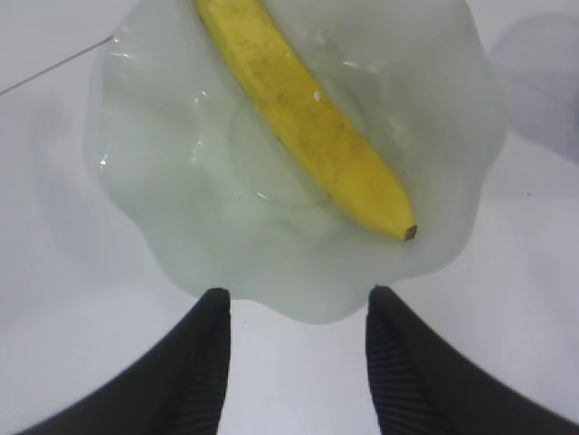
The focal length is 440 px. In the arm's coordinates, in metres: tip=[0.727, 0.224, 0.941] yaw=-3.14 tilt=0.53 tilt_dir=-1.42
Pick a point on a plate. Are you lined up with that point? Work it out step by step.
Plate: at (228, 213)
Spot straight below the gripper: (315, 294)
Error right in the image ≈ -0.057 m
Error up in the image ≈ 0.049 m
Image right, in the arm's axes = (cos(yaw), sin(yaw)) = (cos(-3.14), sin(-3.14)) = (-1.000, -0.002)
Image up, in the arm's axes = (-sin(yaw), cos(yaw)) = (0.002, -1.000)
Move = error right × image right + error up × image up = -0.057 × (-1.000, -0.002) + 0.049 × (0.002, -1.000) = (0.057, -0.049) m
New position = tip + move = (0.727, 0.224) + (0.057, -0.049) = (0.784, 0.175) m
Distance to move = √(0.057² + (-0.049)²) = 0.075 m
Lined up (within 0.02 m)? 0.075 ≥ 0.02, so no
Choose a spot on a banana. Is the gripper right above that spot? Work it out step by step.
Banana: at (318, 135)
Spot straight below the gripper: (315, 294)
Error right in the image ≈ 0.002 m
Error up in the image ≈ 0.090 m
Image right, in the arm's axes = (cos(yaw), sin(yaw)) = (cos(-3.14), sin(-3.14)) = (-1.000, -0.002)
Image up, in the arm's axes = (-sin(yaw), cos(yaw)) = (0.002, -1.000)
Move = error right × image right + error up × image up = 0.002 × (-1.000, -0.002) + 0.090 × (0.002, -1.000) = (-0.002, -0.090) m
New position = tip + move = (0.727, 0.224) + (-0.002, -0.090) = (0.725, 0.134) m
Distance to move = √((-0.002)² + (-0.090)²) = 0.090 m
Lined up (within 0.02 m)? 0.090 ≥ 0.02, so no
